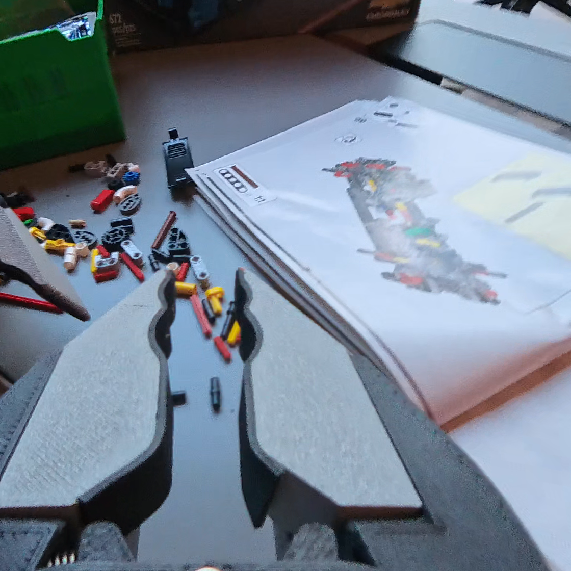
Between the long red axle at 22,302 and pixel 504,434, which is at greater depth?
long red axle at 22,302
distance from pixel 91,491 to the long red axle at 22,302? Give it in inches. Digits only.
9.2
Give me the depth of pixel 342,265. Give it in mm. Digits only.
241
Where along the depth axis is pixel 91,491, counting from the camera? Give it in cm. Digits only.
5.8
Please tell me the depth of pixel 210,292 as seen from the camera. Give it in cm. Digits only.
24.3
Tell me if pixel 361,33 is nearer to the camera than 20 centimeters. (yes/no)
No.
